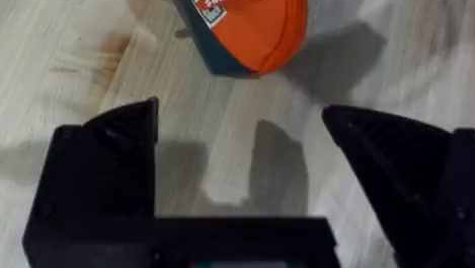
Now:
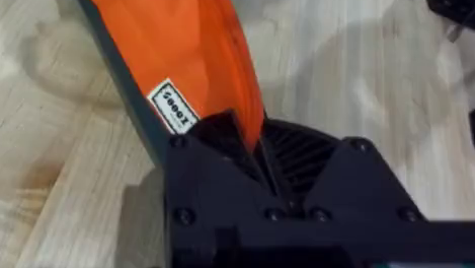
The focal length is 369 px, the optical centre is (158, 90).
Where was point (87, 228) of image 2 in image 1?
[151, 84]
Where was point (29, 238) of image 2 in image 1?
[109, 87]
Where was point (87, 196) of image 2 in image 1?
[150, 60]
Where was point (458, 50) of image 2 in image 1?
out of view
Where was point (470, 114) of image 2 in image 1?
out of view
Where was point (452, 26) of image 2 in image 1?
out of view
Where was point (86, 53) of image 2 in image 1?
out of view
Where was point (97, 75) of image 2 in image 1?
out of view
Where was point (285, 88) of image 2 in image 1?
out of view
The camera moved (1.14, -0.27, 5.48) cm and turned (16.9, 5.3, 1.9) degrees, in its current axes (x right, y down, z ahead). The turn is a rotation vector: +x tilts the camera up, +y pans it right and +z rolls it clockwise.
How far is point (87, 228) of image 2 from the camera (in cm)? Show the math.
Match in image 1: (151, 84)
Lens distortion: small
Without the rotation = (151, 84) rotated by (-16.9, -5.3, -1.9) degrees = (117, 197)
Shift in y = 197 − 228 = -31 px
Pixels from centre = 197 − 90 = 107 px
Depth = (focal length × move down − pixels from centre × move ahead) / shift = (369 × (-0.27) − 107 × 5.48) / (-31) = (-99.63 − 586.36) / (-31) = -685.99 / (-31) = 22.1 cm
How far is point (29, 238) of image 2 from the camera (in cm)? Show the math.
Match in image 1: (109, 87)
Lens distortion: small
Without the rotation = (109, 87) rotated by (-16.9, -5.3, -1.9) degrees = (72, 202)
Shift in x = 72 − 29 = 43 px
Pixels from centre = 72 − 158 = -86 px
Depth = (focal length × move right − pixels from centre × move ahead) / shift = (369 × 1.14 − (-86) × 5.48) / 43 = (420.66 − (-471.28)) / 43 = 891.94 / 43 = 20.7 cm
